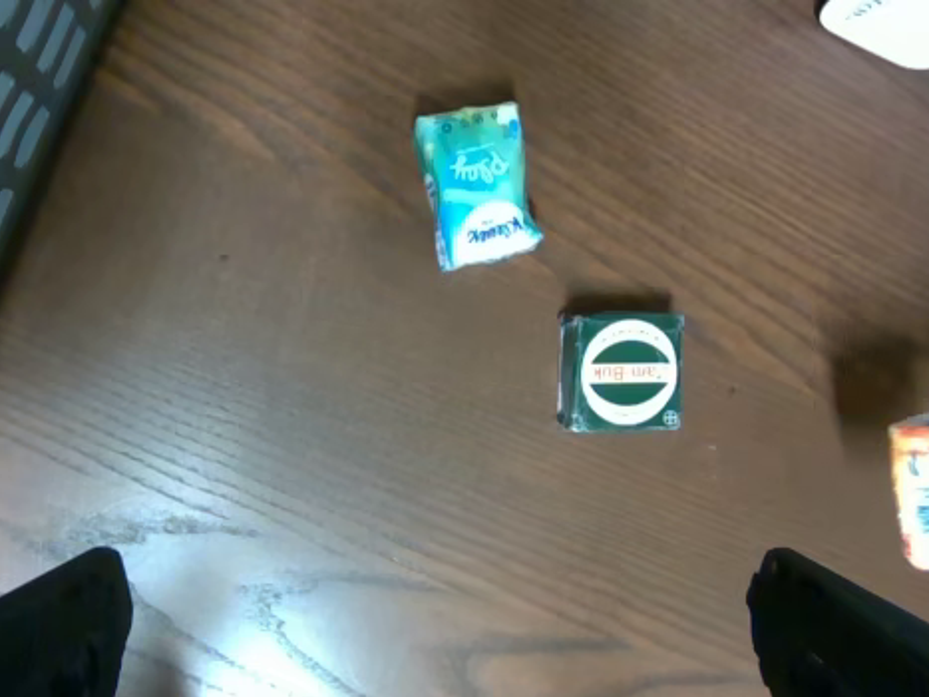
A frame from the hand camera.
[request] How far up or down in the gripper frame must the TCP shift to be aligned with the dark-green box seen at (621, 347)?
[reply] 7.2 centimetres down
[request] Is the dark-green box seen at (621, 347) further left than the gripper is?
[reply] No
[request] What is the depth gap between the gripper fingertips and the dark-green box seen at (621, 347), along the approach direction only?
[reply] Approx. 23.8 centimetres
